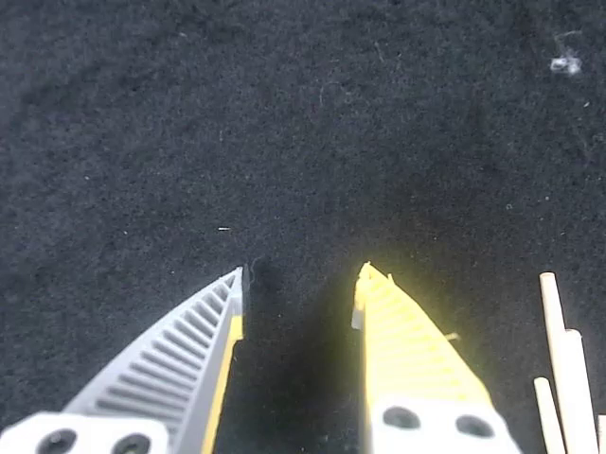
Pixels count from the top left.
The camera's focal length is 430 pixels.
**Please report the distance between the lens and pixel (x=489, y=310).
A. 70 millimetres
B. 145 millimetres**
B

**Is pixel (x=398, y=250) in excess of 72 millimetres from the lens?
A. No
B. Yes**
B

**Judging from the image, how far is pixel (x=489, y=310) from pixel (x=398, y=250)?
A. 27 millimetres
B. 39 millimetres**
B

**what depth is pixel (x=526, y=376) at
A. 456 millimetres
B. 315 millimetres
C. 218 millimetres
D. 151 millimetres**
D

**pixel (x=301, y=303) further than 90 millimetres from cam
A. Yes
B. No**
A

